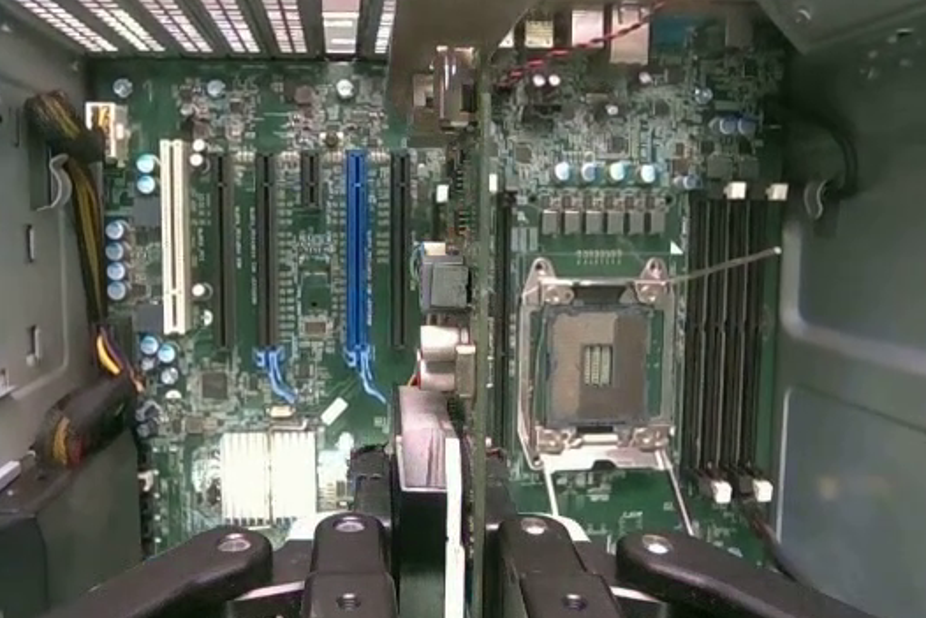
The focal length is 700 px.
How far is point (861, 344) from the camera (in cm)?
28.8
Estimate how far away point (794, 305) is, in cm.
33.2
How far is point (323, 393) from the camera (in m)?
0.326
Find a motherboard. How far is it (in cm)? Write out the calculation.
Location: (286, 226)
Endpoints: (107, 285), (767, 287)
Apparent size = √((767 − 107)² + (287 − 285)²) = 660 px
Actual size ≈ 31.2 cm
Distance from the camera = focal length × actual size / apparent size = 700 × 31.2 / 660 = 33.1 cm
